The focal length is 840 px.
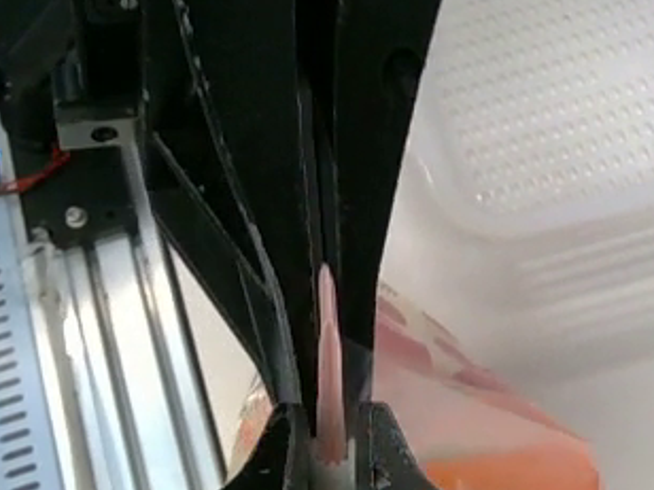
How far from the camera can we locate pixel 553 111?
1.779ft

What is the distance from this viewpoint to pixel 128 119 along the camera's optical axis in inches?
7.53

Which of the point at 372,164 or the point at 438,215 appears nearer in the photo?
the point at 372,164

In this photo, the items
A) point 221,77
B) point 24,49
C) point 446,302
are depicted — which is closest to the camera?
point 221,77

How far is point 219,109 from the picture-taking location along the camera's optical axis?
0.14 meters

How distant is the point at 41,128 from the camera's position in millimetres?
540

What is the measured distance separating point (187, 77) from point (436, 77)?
414 millimetres

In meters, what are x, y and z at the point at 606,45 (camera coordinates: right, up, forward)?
(0.187, 0.133, 0.558)

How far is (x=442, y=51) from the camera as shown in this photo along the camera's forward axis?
22.40 inches

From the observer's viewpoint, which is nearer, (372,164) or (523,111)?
(372,164)

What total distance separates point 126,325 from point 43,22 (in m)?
0.18

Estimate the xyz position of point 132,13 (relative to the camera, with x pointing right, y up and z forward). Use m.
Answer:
(-0.036, 0.043, 0.159)

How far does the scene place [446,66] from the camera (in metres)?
0.56

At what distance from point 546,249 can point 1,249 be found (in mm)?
345

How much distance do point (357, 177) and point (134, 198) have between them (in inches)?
16.37

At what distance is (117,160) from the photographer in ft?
1.81

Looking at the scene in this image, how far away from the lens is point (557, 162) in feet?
1.73

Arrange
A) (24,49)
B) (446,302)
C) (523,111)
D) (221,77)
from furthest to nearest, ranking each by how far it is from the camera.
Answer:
(523,111), (446,302), (24,49), (221,77)

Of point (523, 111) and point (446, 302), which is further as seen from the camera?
point (523, 111)

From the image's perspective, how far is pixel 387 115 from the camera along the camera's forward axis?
0.15 m

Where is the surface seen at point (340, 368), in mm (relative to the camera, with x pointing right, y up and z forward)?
(3, -23, 152)

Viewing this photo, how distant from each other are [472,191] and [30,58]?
267mm

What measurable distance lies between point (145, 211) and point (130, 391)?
11.9cm
